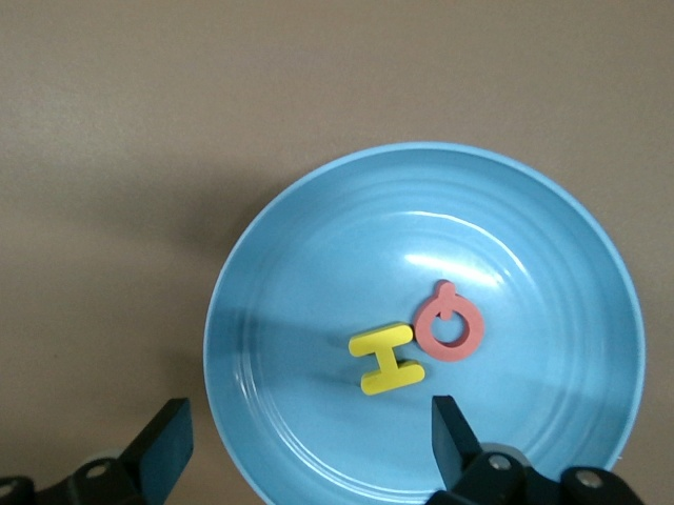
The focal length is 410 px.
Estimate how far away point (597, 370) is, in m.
0.19
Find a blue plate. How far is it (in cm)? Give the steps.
Location: (548, 253)
Edge pixels: (204, 362), (631, 282)
Size in pixels = sqrt((631 - 204)**2 + (362 - 282)**2) = 434 px
Physical size ~ 19.2 cm
Depth = focal length * physical size / size in pixels = 410 * 19.2 / 434 = 18.1 cm
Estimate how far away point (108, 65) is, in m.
0.20
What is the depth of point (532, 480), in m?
0.10
